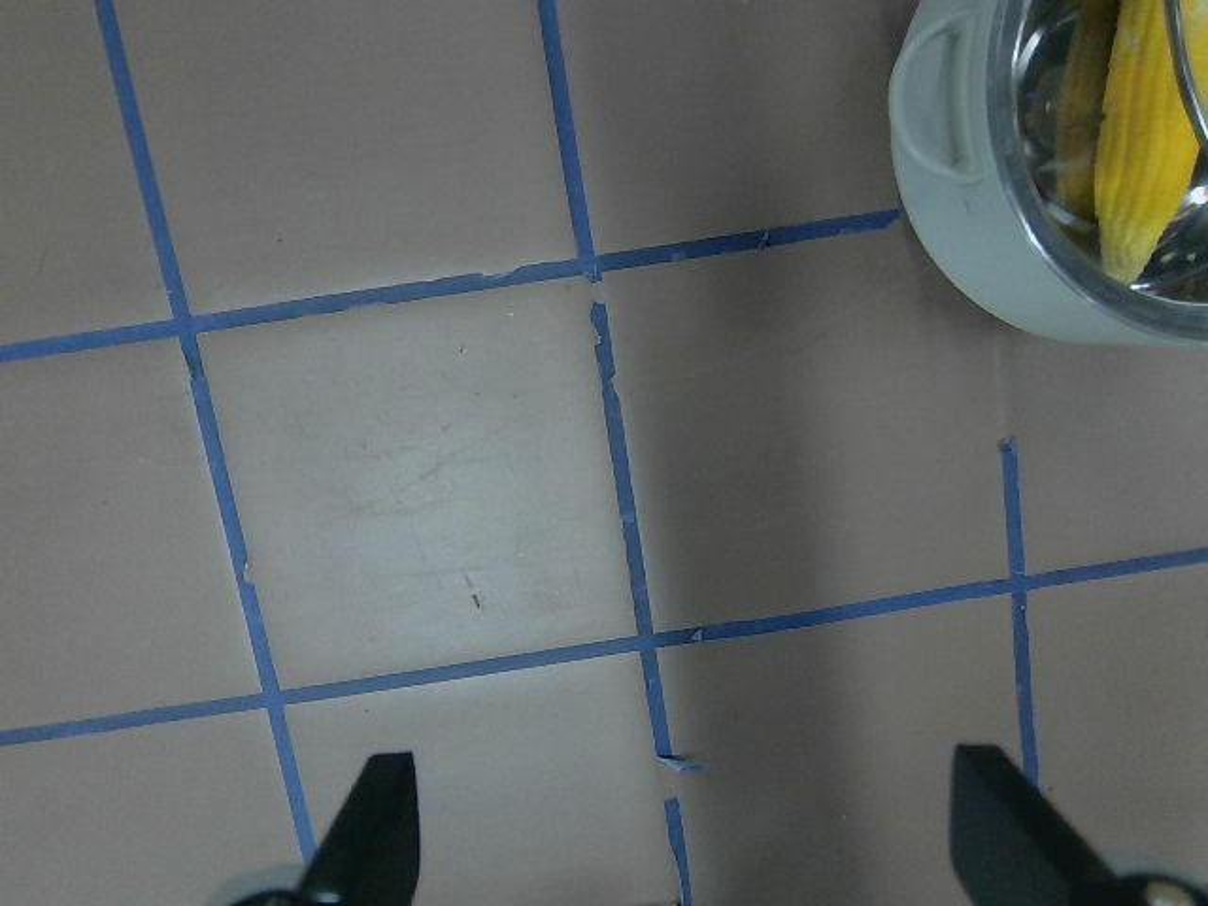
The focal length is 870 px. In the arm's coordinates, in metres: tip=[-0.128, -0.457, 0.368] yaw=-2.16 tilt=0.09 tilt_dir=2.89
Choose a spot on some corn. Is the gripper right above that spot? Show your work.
Corn: pixel (1146, 140)
Going straight down, the gripper lands at: (610, 431)
Offset right in the picture ≈ 0.263 m
Offset up in the picture ≈ 0.155 m
Picture right, in the arm's axes = (cos(yaw), sin(yaw)) = (cos(-2.16), sin(-2.16)) = (-0.556, -0.831)
Picture up, in the arm's axes = (-sin(yaw), cos(yaw)) = (0.831, -0.556)
Move = offset right · picture right + offset up · picture up = 0.263 · (-0.556, -0.831) + 0.155 · (0.831, -0.556) = (-0.017, -0.305) m
New position = tip + move = (-0.128, -0.457) + (-0.017, -0.305) = (-0.145, -0.762) m
Length of the move = √((-0.017)² + (-0.305)²) = 0.305 m
Lined up (within 0.02 m)? 0.305 ≥ 0.02, so no
